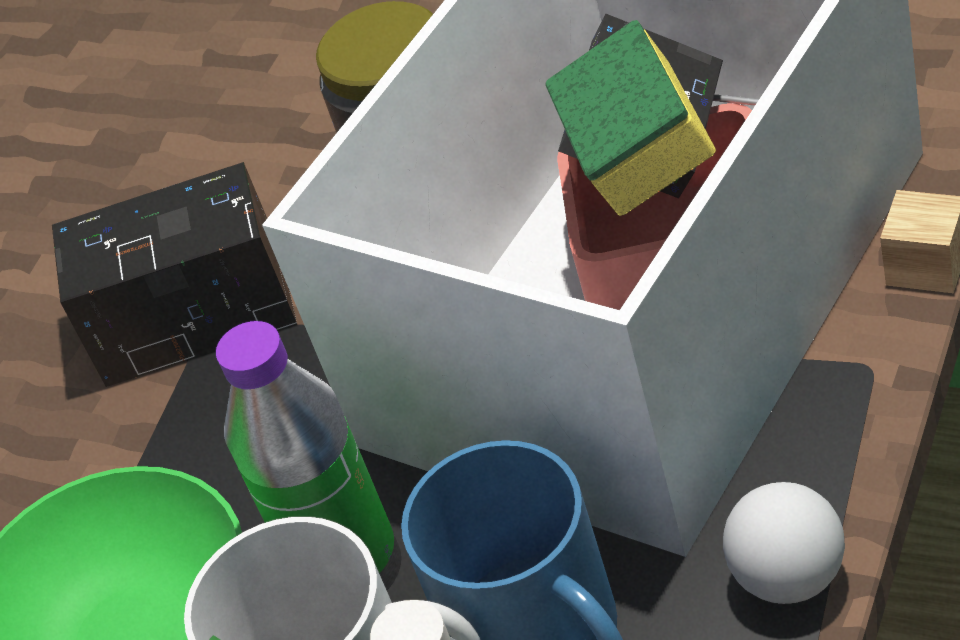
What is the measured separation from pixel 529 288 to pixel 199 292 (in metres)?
0.291

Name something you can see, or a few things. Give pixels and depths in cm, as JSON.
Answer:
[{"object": "ball", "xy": [783, 542], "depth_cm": 94.2}, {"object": "block", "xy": [922, 241], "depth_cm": 107.1}]

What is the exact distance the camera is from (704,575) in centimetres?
100.3

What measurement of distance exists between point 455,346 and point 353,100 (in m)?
0.231

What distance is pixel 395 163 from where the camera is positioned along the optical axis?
1.064 meters

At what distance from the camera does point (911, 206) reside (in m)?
1.090

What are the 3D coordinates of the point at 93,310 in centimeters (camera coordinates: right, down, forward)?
(-21.4, -0.5, 114.3)

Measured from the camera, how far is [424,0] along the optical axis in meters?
1.369

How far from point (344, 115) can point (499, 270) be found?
0.124 metres

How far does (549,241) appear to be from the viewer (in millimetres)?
1181

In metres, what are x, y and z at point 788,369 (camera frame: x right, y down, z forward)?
(0.160, 0.026, 1.070)

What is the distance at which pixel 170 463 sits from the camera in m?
1.133

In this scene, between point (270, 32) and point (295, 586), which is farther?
point (270, 32)

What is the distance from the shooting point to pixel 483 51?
1.111 metres

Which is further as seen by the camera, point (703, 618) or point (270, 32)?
point (270, 32)

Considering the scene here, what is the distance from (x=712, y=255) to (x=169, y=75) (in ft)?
1.784

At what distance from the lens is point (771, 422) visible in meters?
1.058
